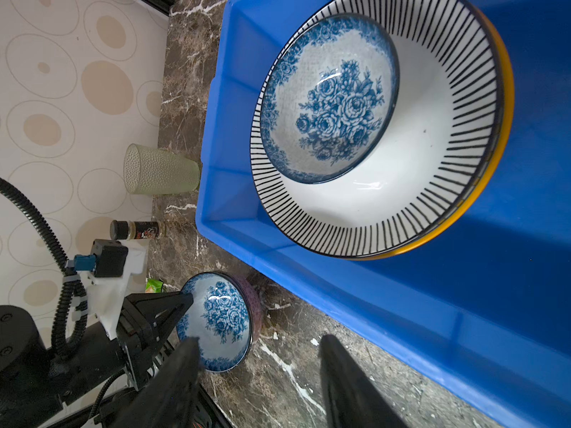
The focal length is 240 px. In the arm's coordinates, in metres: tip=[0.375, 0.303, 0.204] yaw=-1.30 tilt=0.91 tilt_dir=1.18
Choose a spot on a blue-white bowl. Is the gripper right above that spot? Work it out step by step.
Blue-white bowl: pixel (329, 98)
Where the gripper would land: (395, 275)
Error right in the image ≈ -0.038 m
Error up in the image ≈ 0.153 m
Image right, in the arm's axes = (cos(yaw), sin(yaw)) = (cos(-1.30), sin(-1.30)) = (0.267, -0.964)
Image up, in the arm's axes = (-sin(yaw), cos(yaw)) = (0.964, 0.267)
Move = error right × image right + error up × image up = -0.038 × (0.267, -0.964) + 0.153 × (0.964, 0.267) = (0.137, 0.077) m
New position = tip + move = (0.375, 0.303) + (0.137, 0.077) = (0.512, 0.380) m
Length of the move = √(0.137² + 0.077²) = 0.157 m
Lined up (within 0.02 m)? 0.157 ≥ 0.02, so no
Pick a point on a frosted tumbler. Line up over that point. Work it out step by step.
Frosted tumbler: pixel (158, 171)
Where the gripper would land: (395, 275)
Error right in the image ≈ -0.327 m
Error up in the image ≈ 0.125 m
Image right, in the arm's axes = (cos(yaw), sin(yaw)) = (cos(-1.30), sin(-1.30)) = (0.267, -0.964)
Image up, in the arm's axes = (-sin(yaw), cos(yaw)) = (0.964, 0.267)
Move = error right × image right + error up × image up = -0.327 × (0.267, -0.964) + 0.125 × (0.964, 0.267) = (0.033, 0.349) m
New position = tip + move = (0.375, 0.303) + (0.033, 0.349) = (0.408, 0.652) m
Length of the move = √(0.033² + 0.349²) = 0.351 m
Lined up before the move (within 0.02 m)? 0.351 ≥ 0.02, so no
